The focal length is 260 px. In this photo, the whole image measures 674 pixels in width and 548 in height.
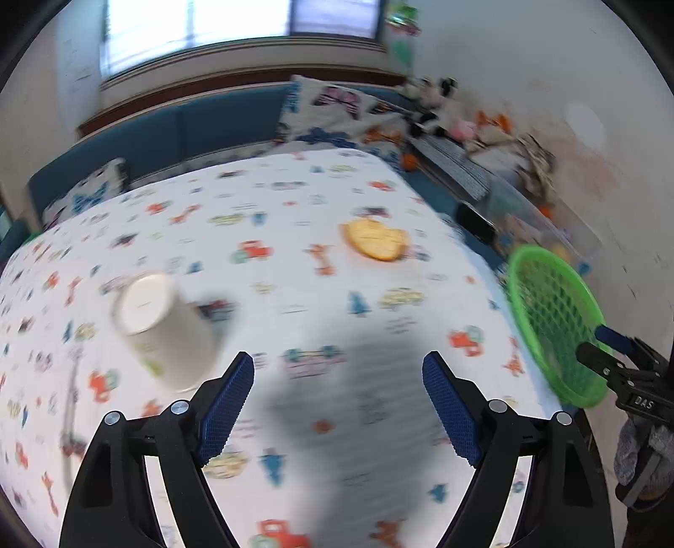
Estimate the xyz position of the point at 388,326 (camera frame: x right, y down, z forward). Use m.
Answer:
(0.049, 0.037, 0.238)

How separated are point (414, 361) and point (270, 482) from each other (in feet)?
0.52

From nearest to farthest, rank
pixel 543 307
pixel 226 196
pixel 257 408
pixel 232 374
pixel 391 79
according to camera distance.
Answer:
1. pixel 232 374
2. pixel 257 408
3. pixel 226 196
4. pixel 543 307
5. pixel 391 79

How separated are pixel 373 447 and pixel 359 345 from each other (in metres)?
0.09

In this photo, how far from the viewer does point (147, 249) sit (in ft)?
0.90

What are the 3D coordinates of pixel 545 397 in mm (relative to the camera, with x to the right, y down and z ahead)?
(225, 119, 192)

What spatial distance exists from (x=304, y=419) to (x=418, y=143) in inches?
50.58

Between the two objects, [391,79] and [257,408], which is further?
[391,79]

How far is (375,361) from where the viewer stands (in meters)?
0.21

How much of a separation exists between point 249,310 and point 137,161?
1.17 metres

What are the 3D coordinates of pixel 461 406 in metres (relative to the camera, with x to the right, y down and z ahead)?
(0.042, 0.040, 0.074)

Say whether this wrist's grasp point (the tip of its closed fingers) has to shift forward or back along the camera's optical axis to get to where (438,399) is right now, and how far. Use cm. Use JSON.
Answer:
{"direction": "back", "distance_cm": 3.8}

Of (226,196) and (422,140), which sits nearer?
(226,196)

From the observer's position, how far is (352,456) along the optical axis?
0.16 meters

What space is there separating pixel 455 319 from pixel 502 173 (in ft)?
2.60

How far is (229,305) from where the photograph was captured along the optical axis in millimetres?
237

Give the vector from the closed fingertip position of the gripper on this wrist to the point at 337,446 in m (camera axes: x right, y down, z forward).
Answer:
(0.001, 0.085, 0.038)

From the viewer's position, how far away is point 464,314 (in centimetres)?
25.3

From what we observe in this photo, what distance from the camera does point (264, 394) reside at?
189 mm

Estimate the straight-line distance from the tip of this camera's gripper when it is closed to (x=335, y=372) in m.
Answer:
0.08

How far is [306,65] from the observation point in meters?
1.20

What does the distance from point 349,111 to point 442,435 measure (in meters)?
1.15

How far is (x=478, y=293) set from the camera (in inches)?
10.70

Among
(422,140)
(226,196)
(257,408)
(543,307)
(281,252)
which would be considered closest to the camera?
(257,408)

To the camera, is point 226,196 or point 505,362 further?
point 226,196

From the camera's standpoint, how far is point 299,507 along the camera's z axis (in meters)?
0.14

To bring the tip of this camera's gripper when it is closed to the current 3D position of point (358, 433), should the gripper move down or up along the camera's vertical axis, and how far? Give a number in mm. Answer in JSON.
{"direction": "down", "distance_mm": 77}
